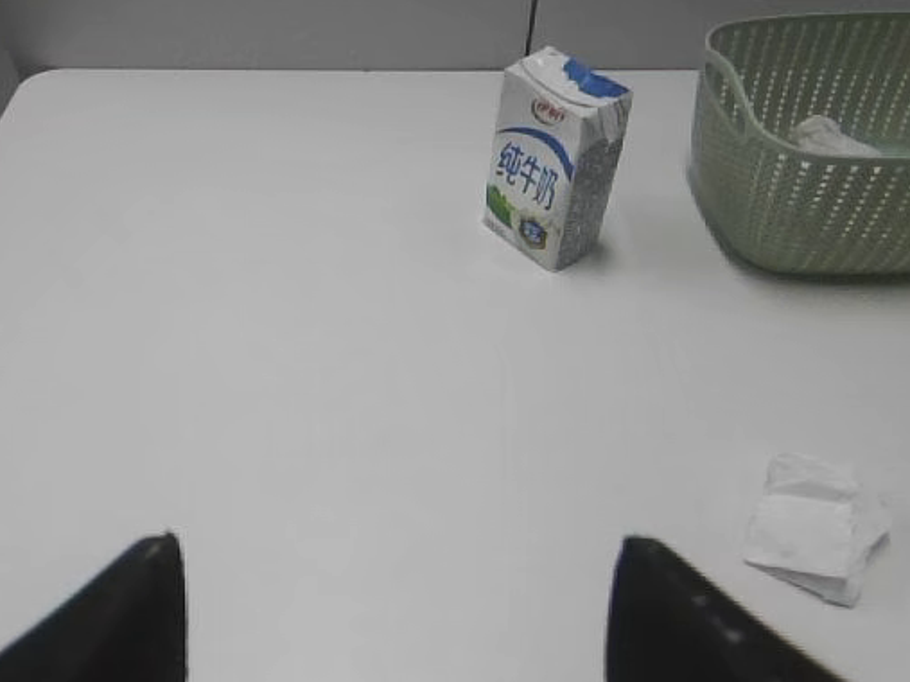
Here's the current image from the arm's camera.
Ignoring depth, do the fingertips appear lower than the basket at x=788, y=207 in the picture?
Yes.

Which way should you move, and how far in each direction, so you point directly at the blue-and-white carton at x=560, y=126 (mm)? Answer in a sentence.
You'd go 90 millimeters right and 30 millimeters up.

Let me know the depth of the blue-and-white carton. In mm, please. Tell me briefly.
Somewhere near 464 millimeters.

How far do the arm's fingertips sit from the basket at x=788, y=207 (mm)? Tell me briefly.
426 millimeters in a straight line.

